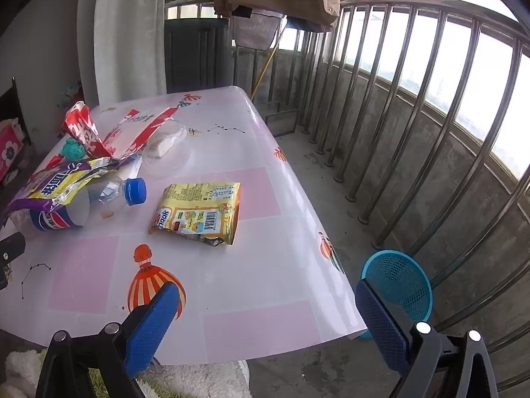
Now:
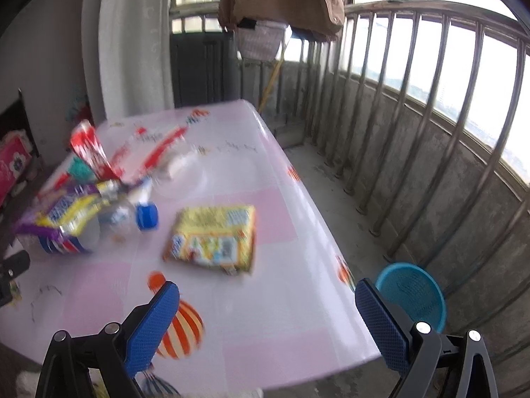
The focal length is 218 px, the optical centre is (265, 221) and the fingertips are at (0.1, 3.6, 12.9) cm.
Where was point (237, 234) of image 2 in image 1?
[221, 208]
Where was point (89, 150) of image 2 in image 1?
[82, 128]
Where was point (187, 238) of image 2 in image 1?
[173, 211]
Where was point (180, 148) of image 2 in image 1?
[170, 128]
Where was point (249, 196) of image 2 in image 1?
[235, 174]
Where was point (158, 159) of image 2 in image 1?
[148, 138]
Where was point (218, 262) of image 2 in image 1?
[201, 234]
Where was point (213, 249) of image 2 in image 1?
[197, 221]
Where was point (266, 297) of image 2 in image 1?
[247, 267]
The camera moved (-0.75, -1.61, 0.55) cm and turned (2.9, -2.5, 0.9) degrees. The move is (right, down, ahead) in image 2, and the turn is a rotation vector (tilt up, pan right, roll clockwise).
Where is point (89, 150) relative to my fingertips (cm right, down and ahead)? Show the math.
In image 1: (82, 128)
Lens distortion: too large to triangulate
Depth ≈ 16.9 cm
Right of the camera ≈ -19.1 cm
Down from the camera ≈ -7.8 cm
From the fingertips = (right, down, depth) - fingertips = (-19.1, -7.8, 16.9) - (0.1, 3.6, 12.9) = (-19.2, -11.4, 4.0) cm
Between the fingers? no
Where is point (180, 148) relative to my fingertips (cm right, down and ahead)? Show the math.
In image 1: (170, 128)
Lens distortion: too large to triangulate
Depth ≈ 29.7 cm
Right of the camera ≈ -12.8 cm
Down from the camera ≈ -11.1 cm
From the fingertips = (right, down, depth) - fingertips = (-12.8, -11.1, 29.7) - (0.1, 3.6, 12.9) = (-12.9, -14.7, 16.8) cm
Between the fingers? no
